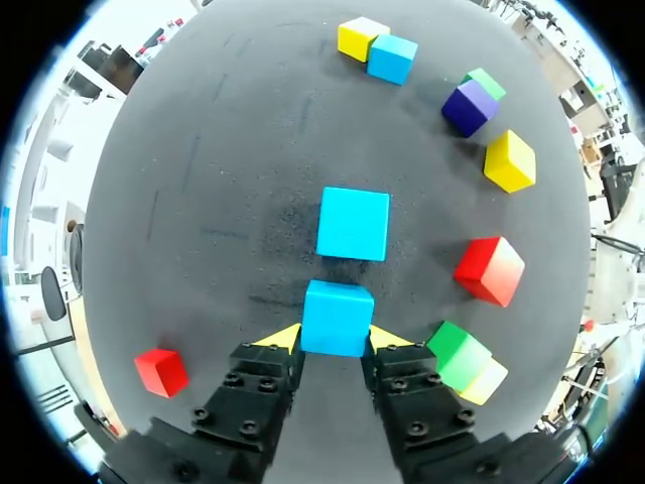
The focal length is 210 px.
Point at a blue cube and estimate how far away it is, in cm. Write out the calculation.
Location: (337, 312)
Endpoints: (302, 314), (370, 324)
Size in pixels = sqrt((370 - 302)^2 + (324 - 314)^2) = 69 px
Actual size: about 3.0 cm
Distance from the camera = focal length * actual size / size in pixels = 210 * 3.0 / 69 = 9.1 cm
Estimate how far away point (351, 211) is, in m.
0.092
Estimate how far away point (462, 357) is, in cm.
8.9
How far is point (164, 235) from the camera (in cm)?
12.3
